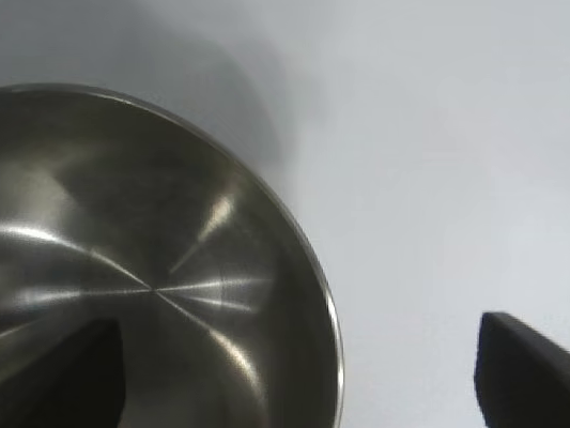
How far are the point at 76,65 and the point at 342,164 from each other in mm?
156

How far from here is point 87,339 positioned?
106mm

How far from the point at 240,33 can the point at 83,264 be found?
146 millimetres

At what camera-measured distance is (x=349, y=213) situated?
30.5 cm

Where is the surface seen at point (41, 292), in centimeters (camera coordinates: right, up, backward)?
(-11.8, -3.8, -26.8)

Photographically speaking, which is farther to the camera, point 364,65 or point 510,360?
point 364,65

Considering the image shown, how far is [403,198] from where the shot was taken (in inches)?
11.90

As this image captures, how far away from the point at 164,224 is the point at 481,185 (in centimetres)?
17.0

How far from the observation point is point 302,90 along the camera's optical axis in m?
0.30

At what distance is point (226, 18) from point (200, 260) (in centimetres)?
13.2

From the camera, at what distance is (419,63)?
295 millimetres

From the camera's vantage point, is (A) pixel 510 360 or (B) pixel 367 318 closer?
(A) pixel 510 360

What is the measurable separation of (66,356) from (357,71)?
236 millimetres

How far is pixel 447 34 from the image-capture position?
0.961 feet

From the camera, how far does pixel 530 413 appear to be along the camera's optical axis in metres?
0.10

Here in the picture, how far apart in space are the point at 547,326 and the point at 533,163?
0.297ft

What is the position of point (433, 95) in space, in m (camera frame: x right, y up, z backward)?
(0.080, 0.064, -0.296)

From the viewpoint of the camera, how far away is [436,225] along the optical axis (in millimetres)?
303

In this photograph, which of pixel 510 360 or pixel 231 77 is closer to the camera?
pixel 510 360

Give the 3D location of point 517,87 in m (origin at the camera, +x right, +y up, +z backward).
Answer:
(0.123, 0.067, -0.293)

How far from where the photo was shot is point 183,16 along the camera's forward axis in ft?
0.98
